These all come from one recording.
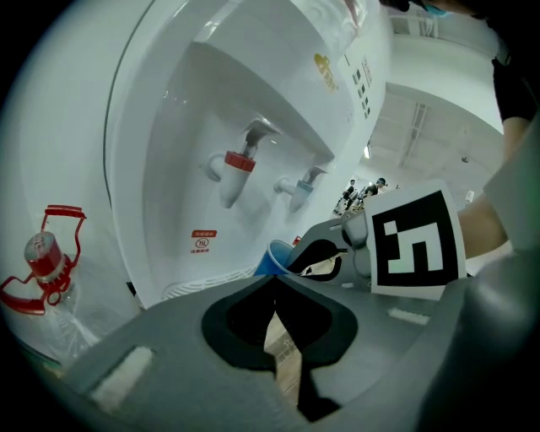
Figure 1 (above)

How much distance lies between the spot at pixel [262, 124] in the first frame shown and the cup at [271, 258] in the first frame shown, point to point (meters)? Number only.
0.156

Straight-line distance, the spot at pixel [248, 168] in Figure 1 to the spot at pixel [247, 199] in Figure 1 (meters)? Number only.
0.088

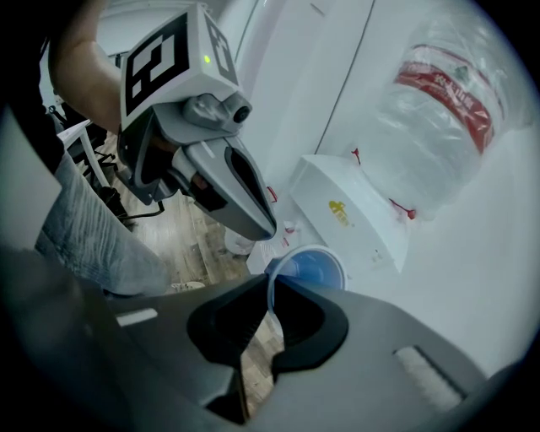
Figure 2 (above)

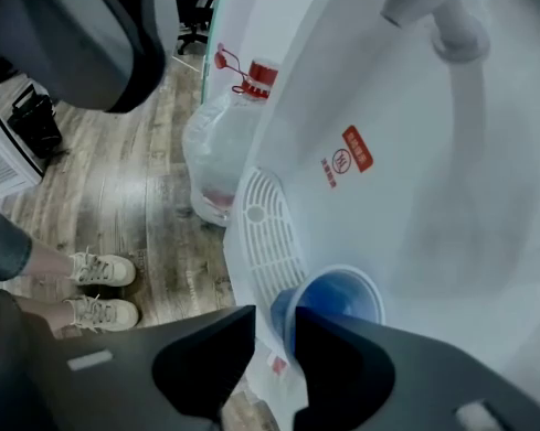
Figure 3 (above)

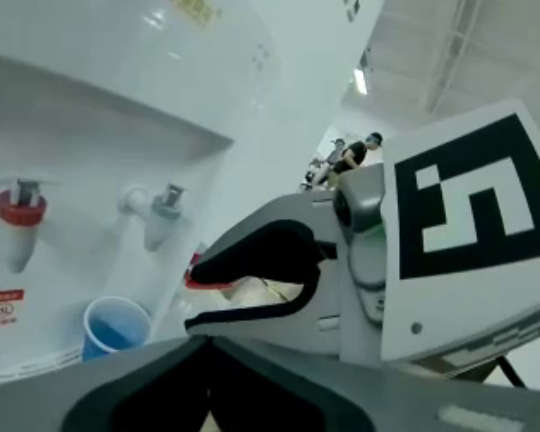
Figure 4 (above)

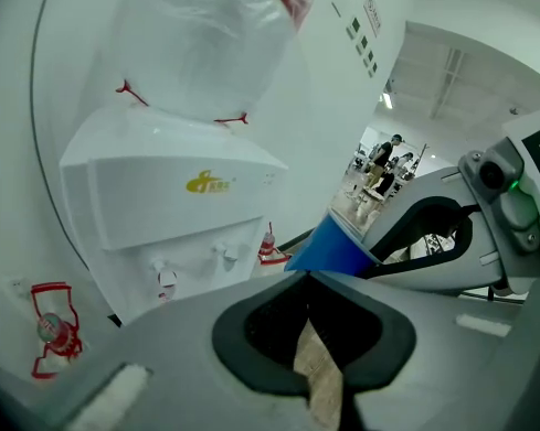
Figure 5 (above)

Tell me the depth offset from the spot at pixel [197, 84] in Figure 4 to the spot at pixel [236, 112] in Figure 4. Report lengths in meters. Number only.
0.054

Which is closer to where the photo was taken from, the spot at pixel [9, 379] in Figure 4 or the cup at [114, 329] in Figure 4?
spot at pixel [9, 379] in Figure 4

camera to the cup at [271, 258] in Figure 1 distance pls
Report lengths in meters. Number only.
0.171

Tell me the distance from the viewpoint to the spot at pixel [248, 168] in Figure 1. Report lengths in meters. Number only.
0.095

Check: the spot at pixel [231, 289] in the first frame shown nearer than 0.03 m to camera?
no

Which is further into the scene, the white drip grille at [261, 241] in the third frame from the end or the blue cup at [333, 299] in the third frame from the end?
white drip grille

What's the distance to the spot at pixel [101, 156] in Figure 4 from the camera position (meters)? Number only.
0.160

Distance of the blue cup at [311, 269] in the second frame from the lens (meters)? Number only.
0.130

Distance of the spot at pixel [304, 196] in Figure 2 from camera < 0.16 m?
no

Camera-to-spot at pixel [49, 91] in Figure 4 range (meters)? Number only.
0.099

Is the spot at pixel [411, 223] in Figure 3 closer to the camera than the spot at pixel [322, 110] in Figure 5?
yes

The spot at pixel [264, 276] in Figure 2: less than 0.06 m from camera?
no

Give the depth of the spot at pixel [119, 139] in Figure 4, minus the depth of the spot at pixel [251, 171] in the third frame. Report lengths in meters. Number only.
-0.045

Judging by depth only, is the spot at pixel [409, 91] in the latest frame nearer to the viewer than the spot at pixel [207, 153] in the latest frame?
no

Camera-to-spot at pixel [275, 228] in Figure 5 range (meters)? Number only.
1.017

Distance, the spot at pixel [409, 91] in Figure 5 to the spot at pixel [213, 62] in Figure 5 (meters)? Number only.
5.263

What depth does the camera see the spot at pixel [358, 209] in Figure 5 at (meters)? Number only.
2.624

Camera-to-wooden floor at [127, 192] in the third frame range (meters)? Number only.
0.545

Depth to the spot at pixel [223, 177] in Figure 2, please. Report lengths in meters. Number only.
0.082

